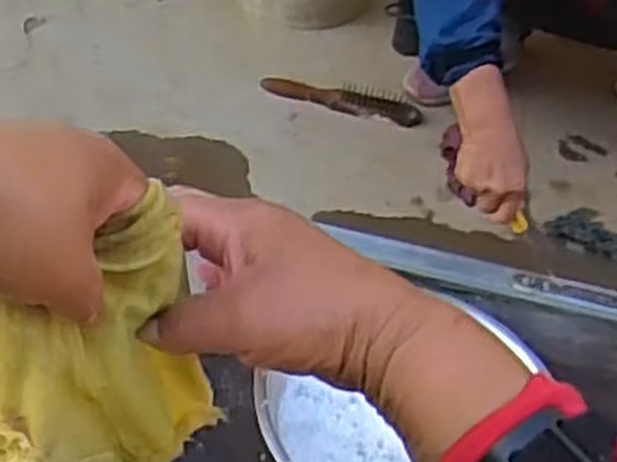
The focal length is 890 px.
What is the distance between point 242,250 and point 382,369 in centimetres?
7.3

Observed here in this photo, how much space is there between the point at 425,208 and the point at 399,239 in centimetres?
8.6

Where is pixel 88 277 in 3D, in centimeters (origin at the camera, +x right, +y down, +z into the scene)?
(-7.7, 1.6, 30.3)

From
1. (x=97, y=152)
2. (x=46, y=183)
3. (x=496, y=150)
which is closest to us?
(x=46, y=183)

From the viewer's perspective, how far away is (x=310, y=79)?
1.518 meters

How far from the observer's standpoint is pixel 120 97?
1447 millimetres

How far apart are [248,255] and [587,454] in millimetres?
141

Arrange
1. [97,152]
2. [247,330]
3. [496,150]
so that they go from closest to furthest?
1. [97,152]
2. [247,330]
3. [496,150]

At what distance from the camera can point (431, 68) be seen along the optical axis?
3.819 feet

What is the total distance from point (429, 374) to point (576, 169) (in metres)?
1.189

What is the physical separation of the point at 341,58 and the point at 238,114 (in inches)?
8.80

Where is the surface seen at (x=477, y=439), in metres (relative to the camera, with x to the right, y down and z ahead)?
(0.059, 0.074, 0.327)

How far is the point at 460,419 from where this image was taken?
331 millimetres

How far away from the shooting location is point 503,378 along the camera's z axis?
33.8cm

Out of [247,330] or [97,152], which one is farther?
[247,330]

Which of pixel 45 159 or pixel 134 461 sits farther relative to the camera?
pixel 134 461

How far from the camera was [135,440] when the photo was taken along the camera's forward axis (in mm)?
378

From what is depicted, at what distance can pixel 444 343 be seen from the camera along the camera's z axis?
34.0 centimetres

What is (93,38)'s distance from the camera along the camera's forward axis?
151.9 centimetres

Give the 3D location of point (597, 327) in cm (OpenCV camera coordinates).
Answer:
(36.1, 12.4, 120.5)

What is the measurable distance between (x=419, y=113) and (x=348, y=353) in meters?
1.158

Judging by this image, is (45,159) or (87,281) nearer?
(45,159)

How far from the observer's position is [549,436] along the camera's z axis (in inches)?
12.60
